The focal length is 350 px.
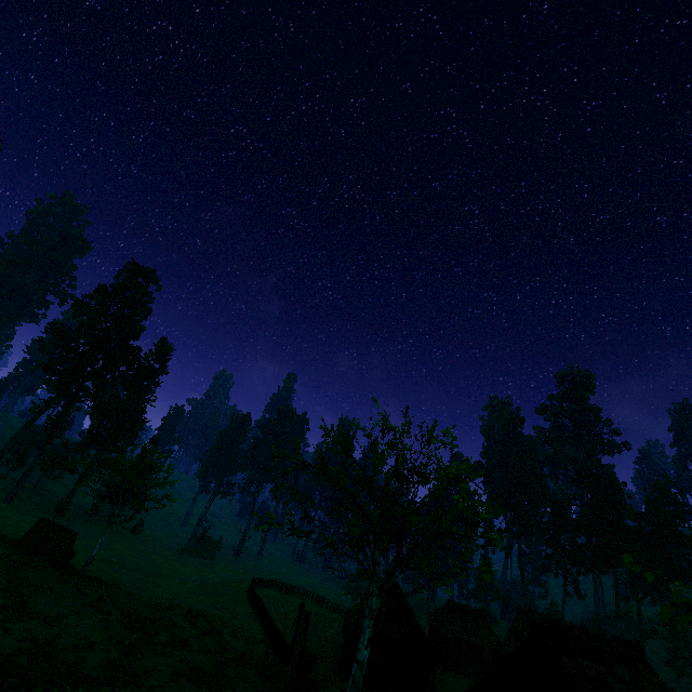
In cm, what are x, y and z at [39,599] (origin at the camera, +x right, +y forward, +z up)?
(-1815, 2048, -1501)

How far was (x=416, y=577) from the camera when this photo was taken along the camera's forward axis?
7731cm

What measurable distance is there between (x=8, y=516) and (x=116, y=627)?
2197 cm

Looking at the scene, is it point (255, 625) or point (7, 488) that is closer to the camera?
point (255, 625)

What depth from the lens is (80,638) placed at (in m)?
18.7

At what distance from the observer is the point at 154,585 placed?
36750 millimetres

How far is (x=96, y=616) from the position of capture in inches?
850

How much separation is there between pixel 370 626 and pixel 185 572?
40.5m

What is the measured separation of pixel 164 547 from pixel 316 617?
34.6 meters

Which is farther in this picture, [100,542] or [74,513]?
[74,513]

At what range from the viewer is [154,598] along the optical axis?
3012cm

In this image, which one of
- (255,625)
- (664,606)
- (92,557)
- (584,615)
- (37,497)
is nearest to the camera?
(664,606)

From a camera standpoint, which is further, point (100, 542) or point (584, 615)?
point (584, 615)

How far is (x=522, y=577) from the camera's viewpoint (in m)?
63.3

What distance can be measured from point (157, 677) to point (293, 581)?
5829 cm

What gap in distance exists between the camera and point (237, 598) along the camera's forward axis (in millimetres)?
38719

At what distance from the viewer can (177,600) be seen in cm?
3228

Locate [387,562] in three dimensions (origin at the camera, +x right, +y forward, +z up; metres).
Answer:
(2.38, 19.81, -12.41)

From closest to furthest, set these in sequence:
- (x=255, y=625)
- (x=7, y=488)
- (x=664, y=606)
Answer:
(x=664, y=606) → (x=255, y=625) → (x=7, y=488)

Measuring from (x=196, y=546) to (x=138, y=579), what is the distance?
30.9 m

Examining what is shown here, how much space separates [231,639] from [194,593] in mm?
15116

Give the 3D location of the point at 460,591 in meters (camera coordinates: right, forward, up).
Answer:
(26.25, 79.62, -56.61)

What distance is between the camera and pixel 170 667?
62.7 feet
